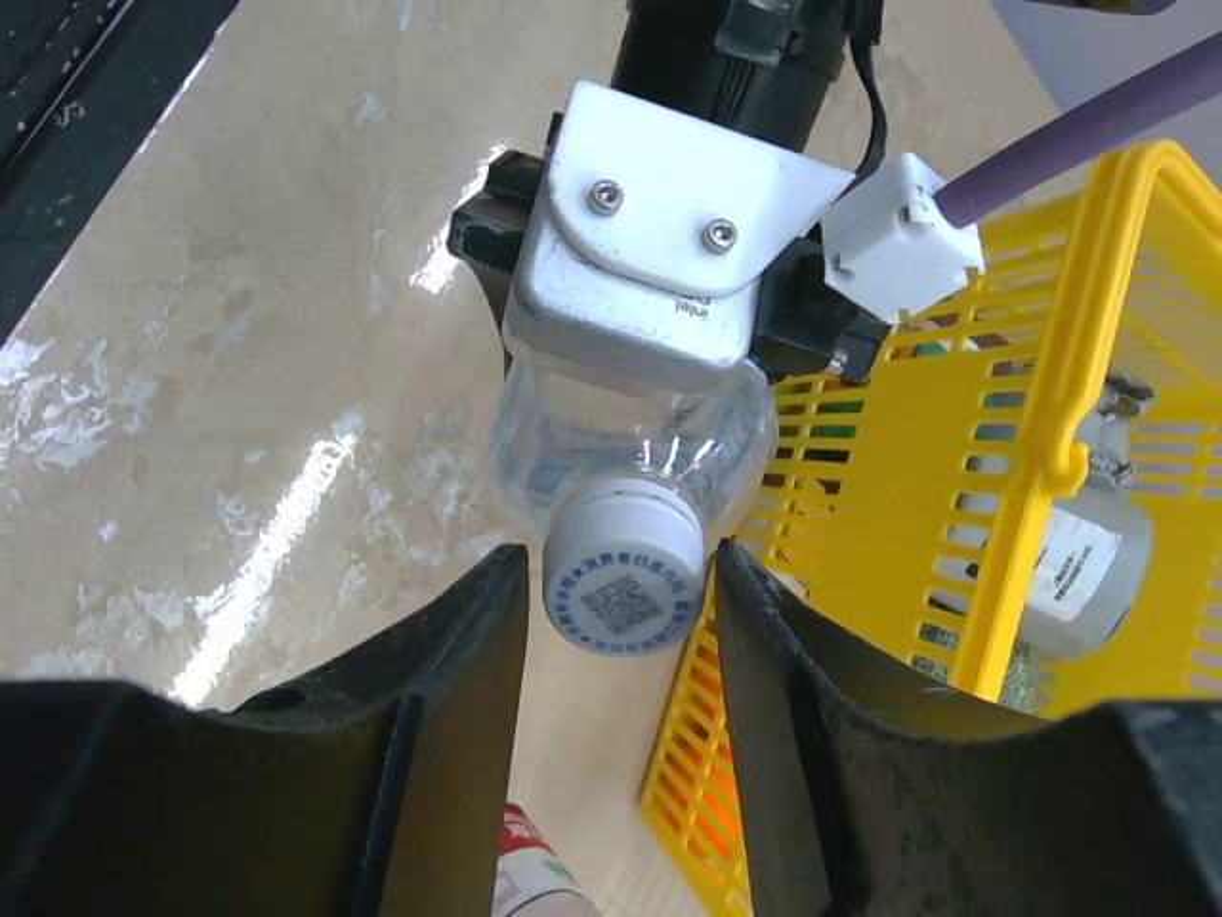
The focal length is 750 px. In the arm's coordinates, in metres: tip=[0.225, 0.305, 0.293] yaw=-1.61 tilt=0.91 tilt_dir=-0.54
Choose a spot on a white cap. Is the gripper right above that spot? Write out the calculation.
White cap: pixel (625, 543)
Going straight down, the gripper lands at: (619, 560)
Gap right in the picture ≈ -0.009 m
Gap up in the picture ≈ 0.008 m
Picture right, in the arm's axes = (cos(yaw), sin(yaw)) = (cos(-1.61), sin(-1.61)) = (-0.039, -0.999)
Picture up, in the arm's axes = (-sin(yaw), cos(yaw)) = (0.999, -0.039)
Move = gap right × picture right + gap up × picture up = -0.009 × (-0.039, -0.999) + 0.008 × (0.999, -0.039) = (0.008, 0.009) m
New position = tip + move = (0.225, 0.305) + (0.008, 0.009) = (0.233, 0.314) m
Distance to move = √(0.008² + 0.009²) = 0.012 m
Lined up (within 0.02 m)? 0.012 < 0.02, so yes
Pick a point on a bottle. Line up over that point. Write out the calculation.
Bottle: pixel (625, 472)
Going straight down, the gripper lands at: (619, 560)
Gap right in the picture ≈ -0.001 m
Gap up in the picture ≈ 0.018 m
Picture right, in the arm's axes = (cos(yaw), sin(yaw)) = (cos(-1.61), sin(-1.61)) = (-0.039, -0.999)
Picture up, in the arm's axes = (-sin(yaw), cos(yaw)) = (0.999, -0.039)
Move = gap right × picture right + gap up × picture up = -0.001 × (-0.039, -0.999) + 0.018 × (0.999, -0.039) = (0.018, 0.000) m
New position = tip + move = (0.225, 0.305) + (0.018, 0.000) = (0.243, 0.305) m
Distance to move = √(0.018² + 0.000²) = 0.018 m
Lined up before the move (within 0.02 m)? 0.018 < 0.02, so yes
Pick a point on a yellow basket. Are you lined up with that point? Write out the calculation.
Yellow basket: pixel (1100, 277)
Going straight down, the gripper lands at: (619, 560)
Gap right in the picture ≈ 0.251 m
Gap up in the picture ≈ 0.078 m
Picture right, in the arm's axes = (cos(yaw), sin(yaw)) = (cos(-1.61), sin(-1.61)) = (-0.039, -0.999)
Picture up, in the arm's axes = (-sin(yaw), cos(yaw)) = (0.999, -0.039)
Move = gap right × picture right + gap up × picture up = 0.251 × (-0.039, -0.999) + 0.078 × (0.999, -0.039) = (0.068, -0.254) m
New position = tip + move = (0.225, 0.305) + (0.068, -0.254) = (0.293, 0.051) m
Distance to move = √(0.068² + (-0.254)²) = 0.263 m
Lined up (within 0.02 m)? 0.263 ≥ 0.02, so no
